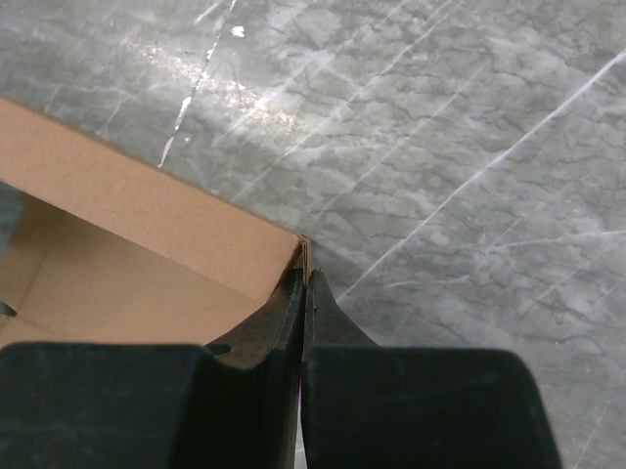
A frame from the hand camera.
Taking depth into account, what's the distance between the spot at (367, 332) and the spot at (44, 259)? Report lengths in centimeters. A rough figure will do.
18 centimeters
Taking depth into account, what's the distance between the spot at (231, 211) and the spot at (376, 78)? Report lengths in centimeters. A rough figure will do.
12 centimeters
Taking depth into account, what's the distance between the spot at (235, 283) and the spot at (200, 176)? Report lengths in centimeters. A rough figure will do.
10 centimeters
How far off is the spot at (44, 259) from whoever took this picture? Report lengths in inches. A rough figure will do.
8 inches
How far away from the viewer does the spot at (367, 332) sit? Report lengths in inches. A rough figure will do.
8 inches
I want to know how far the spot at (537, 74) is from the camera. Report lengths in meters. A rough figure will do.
0.20 meters
